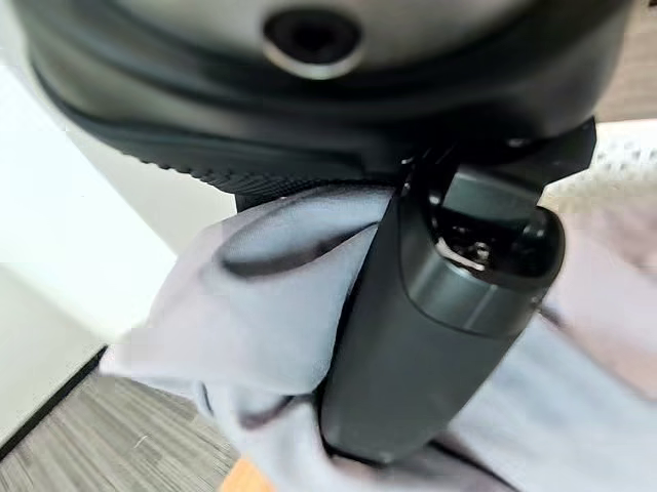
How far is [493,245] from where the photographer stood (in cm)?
6.5

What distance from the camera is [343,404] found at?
0.088 metres

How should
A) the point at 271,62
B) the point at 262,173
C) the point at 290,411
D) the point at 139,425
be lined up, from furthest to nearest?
the point at 139,425, the point at 290,411, the point at 262,173, the point at 271,62

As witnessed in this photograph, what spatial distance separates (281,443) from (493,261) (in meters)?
0.080

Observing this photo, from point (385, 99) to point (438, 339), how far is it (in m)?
0.049

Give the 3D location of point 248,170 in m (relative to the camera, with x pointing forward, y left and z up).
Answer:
(0.067, 0.020, 0.019)

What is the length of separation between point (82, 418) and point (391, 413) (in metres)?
1.362

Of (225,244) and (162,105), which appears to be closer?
(162,105)

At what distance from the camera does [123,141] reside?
6.0 cm

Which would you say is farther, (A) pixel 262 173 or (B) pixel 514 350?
(B) pixel 514 350

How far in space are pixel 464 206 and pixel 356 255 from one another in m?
0.028

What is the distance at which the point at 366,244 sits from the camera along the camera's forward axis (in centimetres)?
7.7

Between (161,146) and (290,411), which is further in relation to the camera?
(290,411)

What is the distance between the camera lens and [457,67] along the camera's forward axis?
0.047 m

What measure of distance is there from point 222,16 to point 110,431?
50.39 inches

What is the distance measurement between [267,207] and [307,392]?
2.12 inches

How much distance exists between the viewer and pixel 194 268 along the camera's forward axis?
86mm

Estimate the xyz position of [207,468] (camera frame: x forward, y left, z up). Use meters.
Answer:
(0.798, 0.347, -0.541)

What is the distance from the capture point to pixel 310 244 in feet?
0.264

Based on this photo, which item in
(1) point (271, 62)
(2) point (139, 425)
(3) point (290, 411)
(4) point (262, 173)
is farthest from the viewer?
(2) point (139, 425)

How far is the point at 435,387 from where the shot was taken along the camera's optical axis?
78mm

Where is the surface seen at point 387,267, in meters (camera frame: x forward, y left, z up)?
(0.069, -0.010, -0.002)

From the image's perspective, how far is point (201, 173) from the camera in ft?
0.231
